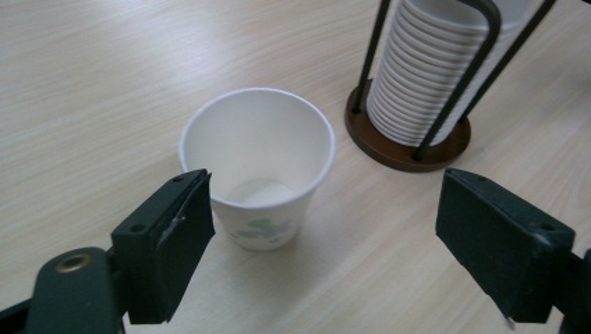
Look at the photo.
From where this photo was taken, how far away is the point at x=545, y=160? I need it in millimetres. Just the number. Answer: 259
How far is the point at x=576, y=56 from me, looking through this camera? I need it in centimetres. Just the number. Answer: 35.5
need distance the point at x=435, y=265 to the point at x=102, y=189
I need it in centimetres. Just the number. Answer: 23.5
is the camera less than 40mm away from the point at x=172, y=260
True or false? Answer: false
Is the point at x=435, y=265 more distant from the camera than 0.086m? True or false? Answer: true
